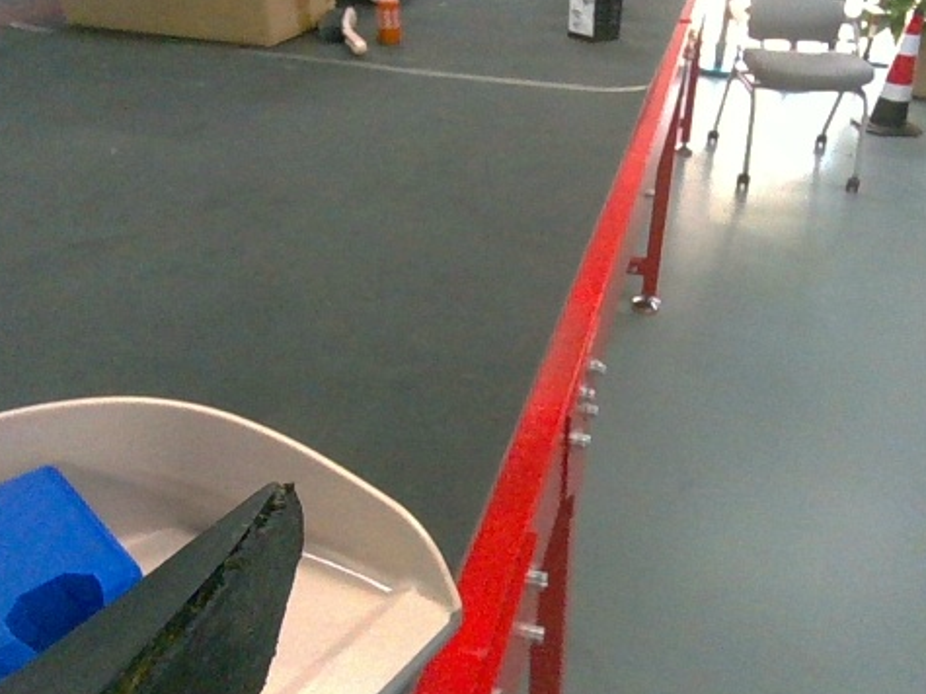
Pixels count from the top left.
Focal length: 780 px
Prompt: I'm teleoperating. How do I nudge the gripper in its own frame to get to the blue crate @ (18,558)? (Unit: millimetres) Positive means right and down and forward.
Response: (-182, 115, 100)

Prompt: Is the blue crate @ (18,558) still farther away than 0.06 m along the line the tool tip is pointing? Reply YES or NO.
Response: YES

